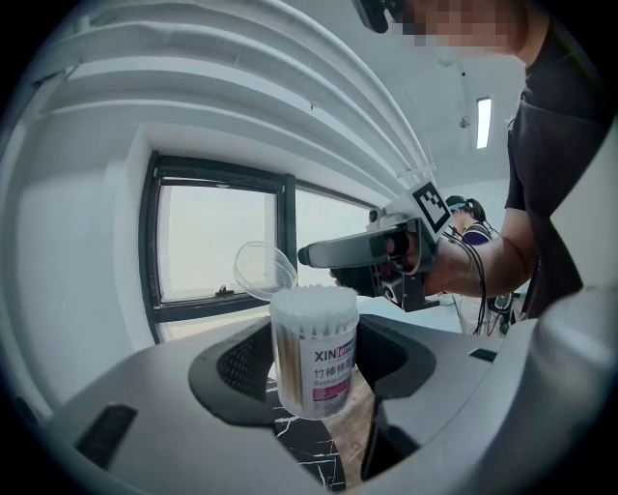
Prompt: How far off is pixel (232,279) from whoever took this picture? I need it in millimetres.
Response: I'd say 853 mm.

Prompt: How far off is pixel (262,306) from whoever took this picture? I need it in millimetres.
Response: I'd say 946 mm.

Prompt: How far off is pixel (328,227) from whoever took this picture? I need it in millimetres.
Response: I'd say 1364 mm.

Prompt: How far off is pixel (270,219) from whoever took this picture? I need it in millimetres.
Response: I'd say 1007 mm.

Prompt: How far off is pixel (242,208) from whoever took this picture? I need it in millimetres.
Response: I'd say 885 mm.

Prompt: How far off is pixel (346,277) from whoever took this picture? I need it in millimetres.
Response: I'd say 191 mm.

Prompt: Could you tell me how far apart pixel (262,306) and pixel (328,227) really are? I need it in millimetres.
Response: Estimated: 892 mm.

Prompt: Taking 700 mm as the threshold, is pixel (288,239) beyond it from the camera? Yes or no?
Response: yes

